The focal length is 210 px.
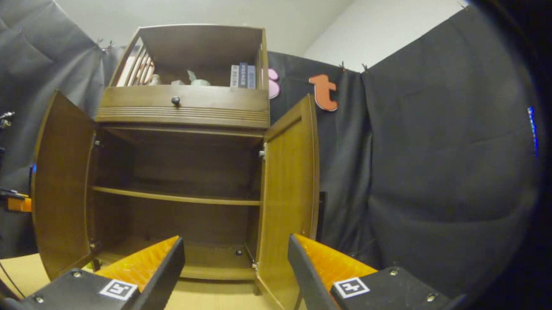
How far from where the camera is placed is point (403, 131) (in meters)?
0.731

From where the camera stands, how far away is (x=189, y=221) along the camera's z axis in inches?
24.72

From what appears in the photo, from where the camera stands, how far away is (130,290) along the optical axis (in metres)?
0.052

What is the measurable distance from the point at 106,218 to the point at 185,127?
0.401 m

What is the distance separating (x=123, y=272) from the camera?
0.228 ft

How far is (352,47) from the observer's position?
120.6cm

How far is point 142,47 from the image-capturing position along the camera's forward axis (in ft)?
1.774

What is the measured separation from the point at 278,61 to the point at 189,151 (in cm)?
66.6

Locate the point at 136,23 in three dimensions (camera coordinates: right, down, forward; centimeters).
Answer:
(-118.0, -141.3, 110.5)

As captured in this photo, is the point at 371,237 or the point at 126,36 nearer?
the point at 371,237

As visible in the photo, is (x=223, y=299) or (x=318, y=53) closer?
(x=223, y=299)

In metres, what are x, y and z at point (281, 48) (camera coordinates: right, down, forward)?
(0.118, -1.321, 1.924)

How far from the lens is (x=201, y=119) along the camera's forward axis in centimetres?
45.6

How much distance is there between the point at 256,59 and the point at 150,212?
0.767 meters

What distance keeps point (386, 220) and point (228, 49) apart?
1.010m

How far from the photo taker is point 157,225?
0.583 meters

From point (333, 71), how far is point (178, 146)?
898 millimetres

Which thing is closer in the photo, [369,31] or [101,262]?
[101,262]

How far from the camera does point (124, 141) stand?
532mm

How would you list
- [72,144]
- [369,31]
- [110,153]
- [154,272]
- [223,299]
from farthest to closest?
1. [369,31]
2. [110,153]
3. [223,299]
4. [72,144]
5. [154,272]

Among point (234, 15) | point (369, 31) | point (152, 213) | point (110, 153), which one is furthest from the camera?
point (234, 15)

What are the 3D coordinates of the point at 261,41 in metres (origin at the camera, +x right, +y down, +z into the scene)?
(-0.027, -0.442, 0.583)

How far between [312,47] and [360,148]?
5.076 ft
